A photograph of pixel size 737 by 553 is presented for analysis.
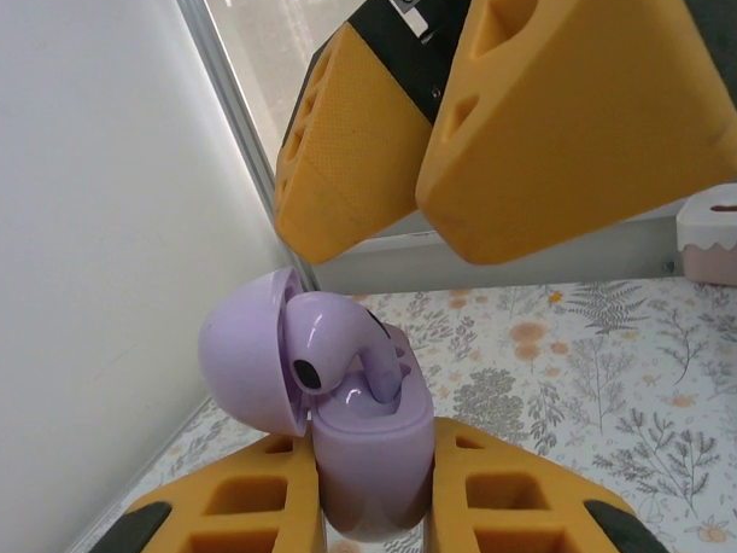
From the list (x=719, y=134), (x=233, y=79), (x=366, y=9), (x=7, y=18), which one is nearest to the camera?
(x=719, y=134)

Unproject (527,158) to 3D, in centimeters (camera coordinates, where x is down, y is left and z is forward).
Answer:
(-1.5, -2.1, 6.1)

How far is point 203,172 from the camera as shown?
0.828 meters

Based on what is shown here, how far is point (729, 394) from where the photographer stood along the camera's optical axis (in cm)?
46.0

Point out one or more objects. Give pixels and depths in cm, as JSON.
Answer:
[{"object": "purple charging case", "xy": [372, 465], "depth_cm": 7.1}]

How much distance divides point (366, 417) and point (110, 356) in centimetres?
69.7

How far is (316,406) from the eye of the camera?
77 mm

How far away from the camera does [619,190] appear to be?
2.46 inches

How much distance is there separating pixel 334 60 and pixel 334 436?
0.320ft

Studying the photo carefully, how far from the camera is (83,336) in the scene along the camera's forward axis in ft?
2.087

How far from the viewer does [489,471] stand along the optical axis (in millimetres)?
71

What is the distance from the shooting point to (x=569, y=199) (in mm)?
64

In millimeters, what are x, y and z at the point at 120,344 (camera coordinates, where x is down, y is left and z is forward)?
(98, 358, 680)

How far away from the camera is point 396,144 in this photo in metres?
0.135

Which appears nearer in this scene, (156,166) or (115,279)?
(115,279)

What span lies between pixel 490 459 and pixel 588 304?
643 mm

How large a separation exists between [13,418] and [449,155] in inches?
26.86

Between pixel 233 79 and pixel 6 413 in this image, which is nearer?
pixel 6 413
